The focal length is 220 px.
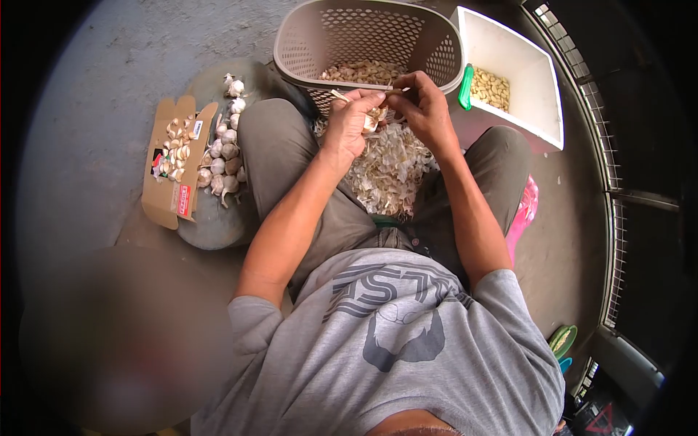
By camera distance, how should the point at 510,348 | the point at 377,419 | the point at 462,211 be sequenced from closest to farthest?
the point at 377,419 < the point at 510,348 < the point at 462,211

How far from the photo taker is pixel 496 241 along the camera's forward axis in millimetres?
313

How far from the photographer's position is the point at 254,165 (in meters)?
0.331

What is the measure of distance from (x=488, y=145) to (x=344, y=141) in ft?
0.931

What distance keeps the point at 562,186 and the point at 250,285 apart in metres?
1.446

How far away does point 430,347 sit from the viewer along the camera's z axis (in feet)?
0.665

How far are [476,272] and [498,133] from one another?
0.892ft

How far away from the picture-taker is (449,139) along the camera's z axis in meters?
0.289

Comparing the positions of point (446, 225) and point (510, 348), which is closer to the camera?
point (510, 348)

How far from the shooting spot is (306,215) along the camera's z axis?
1.080 ft

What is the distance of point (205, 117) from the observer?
16.28 inches

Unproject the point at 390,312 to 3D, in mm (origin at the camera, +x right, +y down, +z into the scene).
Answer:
(40, 100, 252)

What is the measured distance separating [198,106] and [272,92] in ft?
0.814

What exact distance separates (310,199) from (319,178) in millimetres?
34

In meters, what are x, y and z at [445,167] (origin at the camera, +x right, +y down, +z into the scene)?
(0.138, -0.096, 0.321)

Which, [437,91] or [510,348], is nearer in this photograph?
[510,348]

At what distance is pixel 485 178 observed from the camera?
1.170 ft

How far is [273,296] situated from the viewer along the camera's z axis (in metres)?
0.307

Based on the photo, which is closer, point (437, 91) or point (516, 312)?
point (516, 312)

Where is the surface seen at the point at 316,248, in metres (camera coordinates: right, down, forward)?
(-0.072, 0.034, 0.384)

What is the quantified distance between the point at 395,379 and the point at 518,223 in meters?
0.650

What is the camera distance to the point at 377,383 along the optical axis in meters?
0.170

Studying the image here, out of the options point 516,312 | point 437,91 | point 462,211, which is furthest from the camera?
point 462,211
